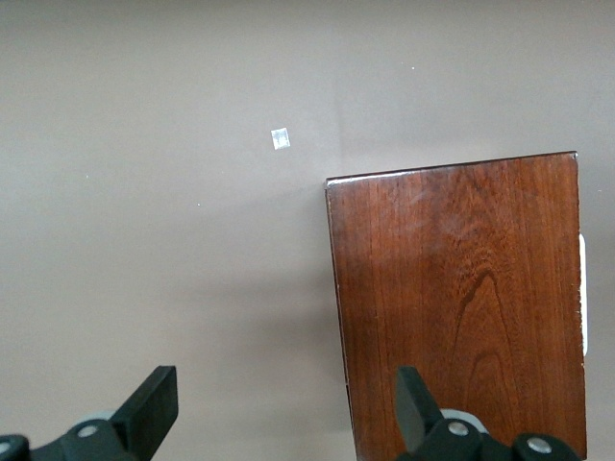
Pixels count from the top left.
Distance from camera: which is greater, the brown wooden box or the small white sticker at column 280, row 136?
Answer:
The small white sticker
